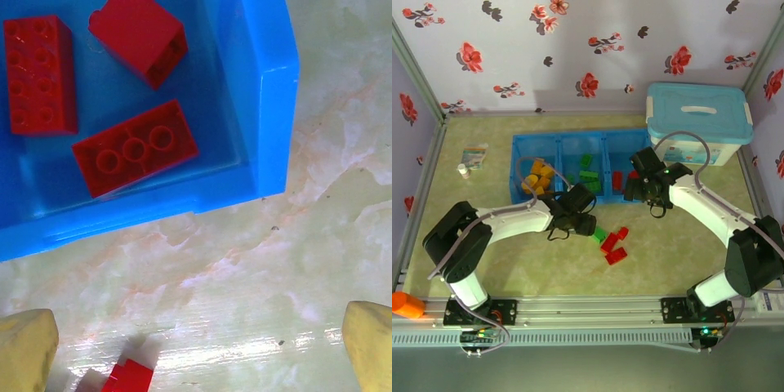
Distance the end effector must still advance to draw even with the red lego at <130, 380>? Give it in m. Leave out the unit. 0.056
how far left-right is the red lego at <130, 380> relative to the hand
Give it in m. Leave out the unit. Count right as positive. -0.039
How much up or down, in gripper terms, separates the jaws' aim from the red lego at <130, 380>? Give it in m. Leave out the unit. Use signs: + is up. -0.106
